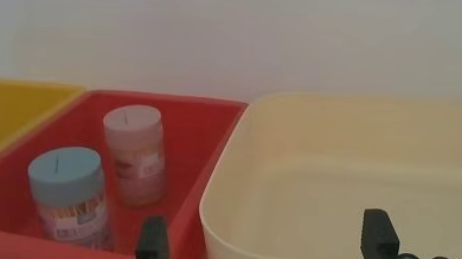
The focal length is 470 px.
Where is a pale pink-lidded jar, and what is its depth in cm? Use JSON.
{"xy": [133, 128], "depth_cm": 36.2}
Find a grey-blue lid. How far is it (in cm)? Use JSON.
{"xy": [65, 175], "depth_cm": 30.2}
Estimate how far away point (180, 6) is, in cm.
49.3
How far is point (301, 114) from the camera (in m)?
0.458
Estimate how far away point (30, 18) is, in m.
0.546
